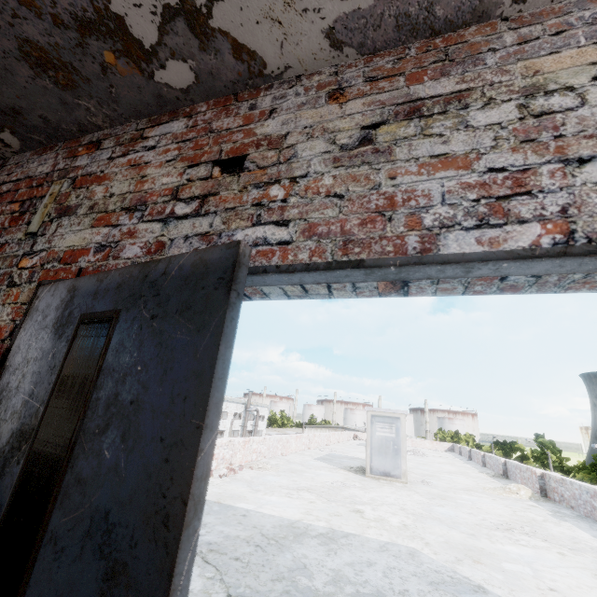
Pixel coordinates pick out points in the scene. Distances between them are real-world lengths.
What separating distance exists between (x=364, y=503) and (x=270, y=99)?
8245 millimetres

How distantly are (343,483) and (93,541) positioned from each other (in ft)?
31.6

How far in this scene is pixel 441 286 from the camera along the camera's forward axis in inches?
40.3

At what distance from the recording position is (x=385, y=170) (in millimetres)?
1019

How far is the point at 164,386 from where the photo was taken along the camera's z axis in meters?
0.74

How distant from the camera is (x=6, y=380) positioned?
1.18 metres

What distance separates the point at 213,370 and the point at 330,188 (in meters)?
0.74

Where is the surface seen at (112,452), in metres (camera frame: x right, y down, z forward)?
(-0.46, 0.38, 0.74)

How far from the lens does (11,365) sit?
3.94ft

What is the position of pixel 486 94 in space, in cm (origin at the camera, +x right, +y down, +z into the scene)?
(63, -69, 101)

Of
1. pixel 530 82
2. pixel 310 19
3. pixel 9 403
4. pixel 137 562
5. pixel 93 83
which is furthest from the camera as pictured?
pixel 93 83

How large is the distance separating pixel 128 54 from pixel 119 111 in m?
0.36

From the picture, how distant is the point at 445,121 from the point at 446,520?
808 cm

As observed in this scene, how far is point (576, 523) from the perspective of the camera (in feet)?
24.0

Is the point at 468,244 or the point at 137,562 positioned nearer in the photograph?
the point at 137,562

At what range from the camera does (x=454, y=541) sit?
17.1ft

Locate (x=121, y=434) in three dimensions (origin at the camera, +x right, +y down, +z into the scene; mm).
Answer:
(-446, 343, 753)

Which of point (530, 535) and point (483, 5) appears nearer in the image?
point (483, 5)

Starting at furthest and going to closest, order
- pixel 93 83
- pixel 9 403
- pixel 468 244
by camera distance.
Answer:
pixel 93 83 → pixel 9 403 → pixel 468 244

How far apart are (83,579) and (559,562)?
717 centimetres

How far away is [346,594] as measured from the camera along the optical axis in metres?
3.24

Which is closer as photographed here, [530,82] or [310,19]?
[530,82]

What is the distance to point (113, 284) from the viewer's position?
1.05 meters
